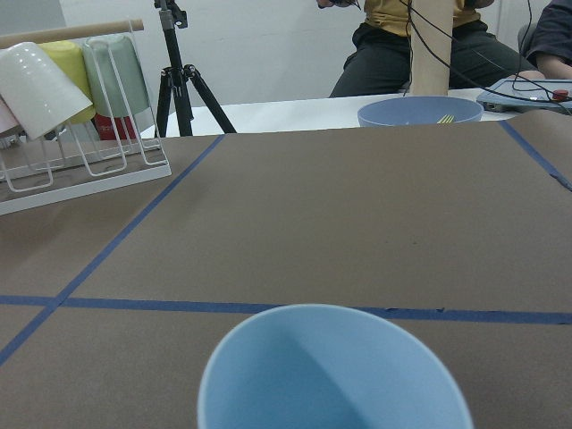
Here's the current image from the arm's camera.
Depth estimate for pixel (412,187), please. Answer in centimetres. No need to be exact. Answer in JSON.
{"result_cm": 41}
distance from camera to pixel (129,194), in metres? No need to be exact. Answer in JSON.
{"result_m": 0.47}
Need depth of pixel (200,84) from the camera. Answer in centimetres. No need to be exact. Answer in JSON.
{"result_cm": 81}
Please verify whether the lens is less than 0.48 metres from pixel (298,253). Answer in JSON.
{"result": true}
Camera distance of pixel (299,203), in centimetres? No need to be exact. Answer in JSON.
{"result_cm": 41}
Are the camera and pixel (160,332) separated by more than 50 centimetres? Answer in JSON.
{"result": false}
